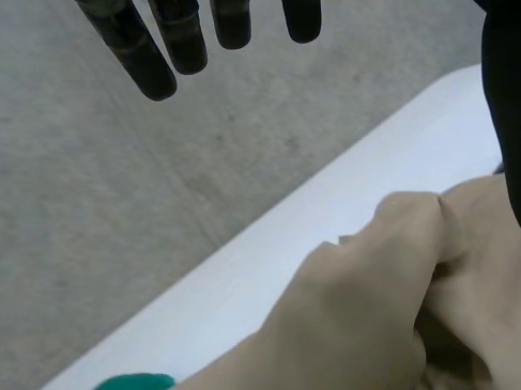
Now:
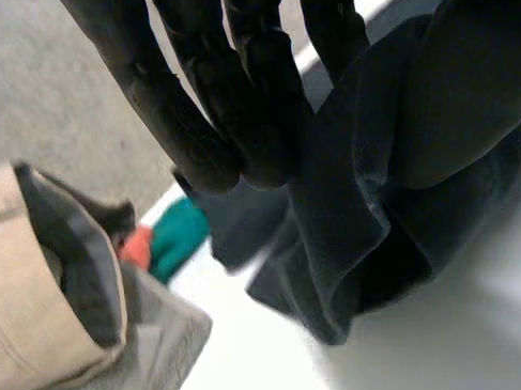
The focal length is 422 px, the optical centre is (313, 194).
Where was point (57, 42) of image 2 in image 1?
[15, 169]
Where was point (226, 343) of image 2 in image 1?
out of view
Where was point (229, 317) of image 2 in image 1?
out of view
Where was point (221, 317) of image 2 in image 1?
out of view
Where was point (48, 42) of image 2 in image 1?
[6, 168]
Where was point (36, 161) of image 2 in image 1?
out of view
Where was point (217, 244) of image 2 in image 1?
out of view
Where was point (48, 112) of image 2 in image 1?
out of view
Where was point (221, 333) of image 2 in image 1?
out of view
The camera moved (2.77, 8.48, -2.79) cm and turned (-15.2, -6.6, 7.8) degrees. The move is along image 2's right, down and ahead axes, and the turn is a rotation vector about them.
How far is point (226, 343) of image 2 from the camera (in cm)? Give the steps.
Same point in image 1: out of view, so can't triangulate
Depth ~ 33.7 cm
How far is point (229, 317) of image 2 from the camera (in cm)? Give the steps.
Same point in image 1: out of view, so can't triangulate
Depth ~ 35.6 cm
